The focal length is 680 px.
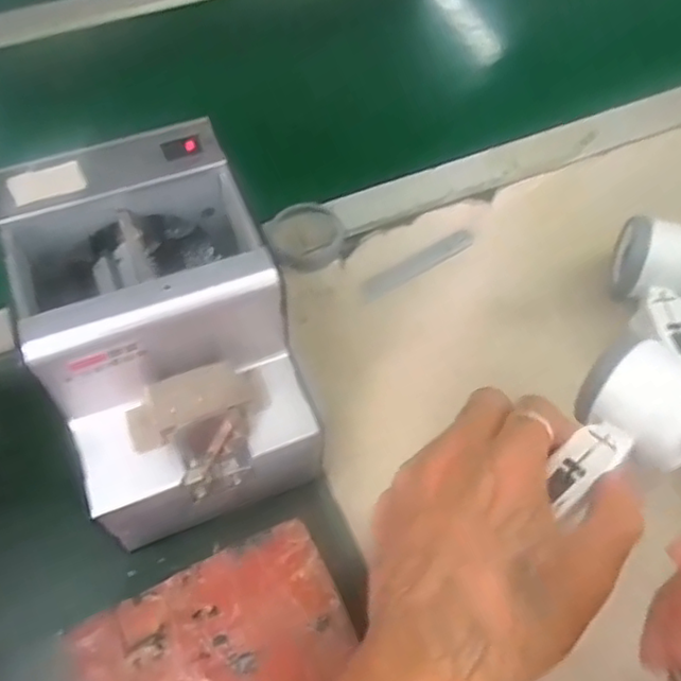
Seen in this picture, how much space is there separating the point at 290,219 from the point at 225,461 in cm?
22.3

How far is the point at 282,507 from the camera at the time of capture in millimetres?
417

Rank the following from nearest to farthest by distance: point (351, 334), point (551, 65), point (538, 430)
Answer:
point (538, 430) → point (351, 334) → point (551, 65)

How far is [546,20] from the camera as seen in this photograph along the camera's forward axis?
1345 millimetres

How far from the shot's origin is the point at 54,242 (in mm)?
358

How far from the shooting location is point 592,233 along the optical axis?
1.731ft

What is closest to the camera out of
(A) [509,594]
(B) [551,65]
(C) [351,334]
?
(A) [509,594]

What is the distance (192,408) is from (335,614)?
0.13 meters

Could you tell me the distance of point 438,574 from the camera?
10.18 inches

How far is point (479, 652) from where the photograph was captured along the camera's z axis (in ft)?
0.80

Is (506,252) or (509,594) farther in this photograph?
(506,252)

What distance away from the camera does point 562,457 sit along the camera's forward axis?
0.32 m

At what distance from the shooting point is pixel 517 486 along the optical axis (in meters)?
0.27

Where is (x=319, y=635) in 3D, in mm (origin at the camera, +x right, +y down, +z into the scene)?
(-10, 150, 344)

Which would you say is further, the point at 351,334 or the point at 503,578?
the point at 351,334

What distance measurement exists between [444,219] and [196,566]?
1.032ft

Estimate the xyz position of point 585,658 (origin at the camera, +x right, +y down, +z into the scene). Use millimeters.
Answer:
(134, 174, 372)

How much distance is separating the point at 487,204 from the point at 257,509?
0.964ft

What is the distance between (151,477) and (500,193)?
1.147 feet

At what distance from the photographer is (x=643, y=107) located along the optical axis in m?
0.60

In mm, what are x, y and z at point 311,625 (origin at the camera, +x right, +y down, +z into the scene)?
(-15, 145, 346)

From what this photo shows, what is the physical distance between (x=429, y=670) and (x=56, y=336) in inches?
8.26

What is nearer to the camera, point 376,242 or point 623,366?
point 623,366
